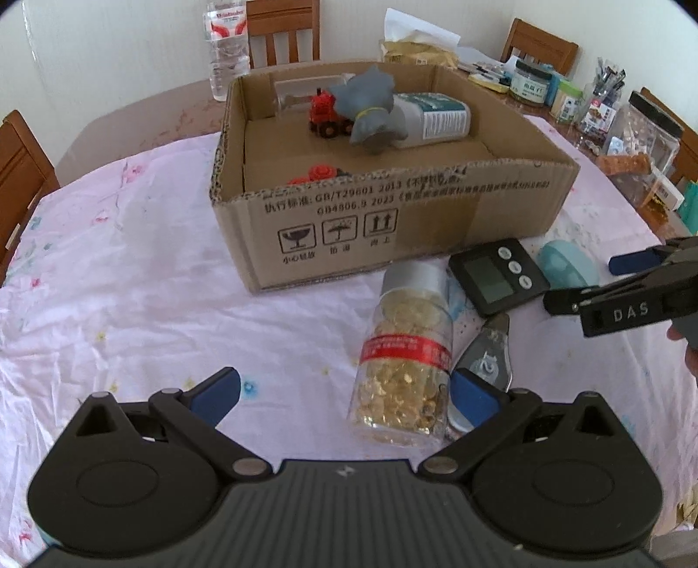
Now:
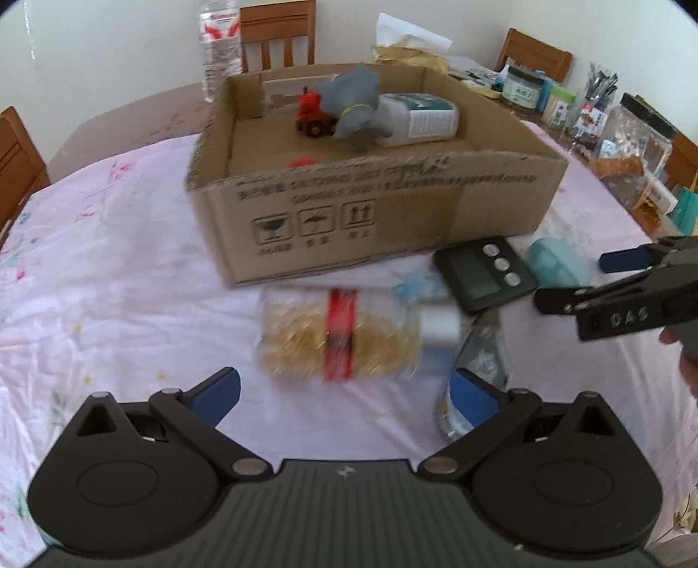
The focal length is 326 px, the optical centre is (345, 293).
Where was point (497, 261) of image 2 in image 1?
[511, 264]
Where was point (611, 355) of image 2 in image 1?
[616, 354]
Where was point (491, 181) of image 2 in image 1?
[506, 189]
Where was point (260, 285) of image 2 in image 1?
[284, 290]
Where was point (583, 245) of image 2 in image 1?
[591, 246]
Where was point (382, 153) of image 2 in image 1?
[399, 158]
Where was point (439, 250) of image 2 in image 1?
[455, 254]
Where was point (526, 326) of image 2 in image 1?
[536, 327]
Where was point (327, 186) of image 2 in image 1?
[350, 198]
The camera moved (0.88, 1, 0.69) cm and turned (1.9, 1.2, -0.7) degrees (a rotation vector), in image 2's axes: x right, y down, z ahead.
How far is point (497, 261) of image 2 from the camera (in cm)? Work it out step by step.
Match in image 1: (511, 264)
Lens distortion: too large to triangulate
Depth by eye ≈ 20.9 cm
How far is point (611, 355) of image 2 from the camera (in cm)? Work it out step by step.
Match in image 1: (616, 354)
Lens distortion: too large to triangulate
Depth by eye ≈ 17.4 cm
